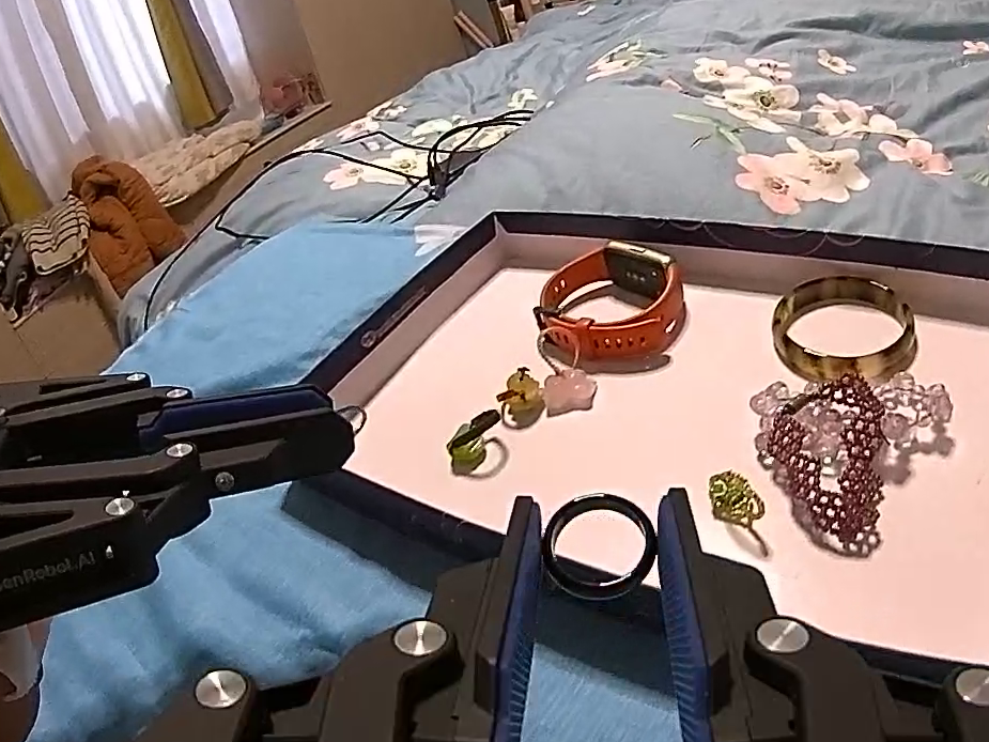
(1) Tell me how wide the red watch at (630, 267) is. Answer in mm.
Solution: Somewhere near 70 mm.
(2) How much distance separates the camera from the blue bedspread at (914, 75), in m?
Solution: It's roughly 0.800 m from the lens.
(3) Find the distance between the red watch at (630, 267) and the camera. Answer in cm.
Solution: Somewhere near 31.4 cm.
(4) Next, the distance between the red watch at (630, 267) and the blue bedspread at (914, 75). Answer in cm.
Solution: Best guess: 74.8 cm.
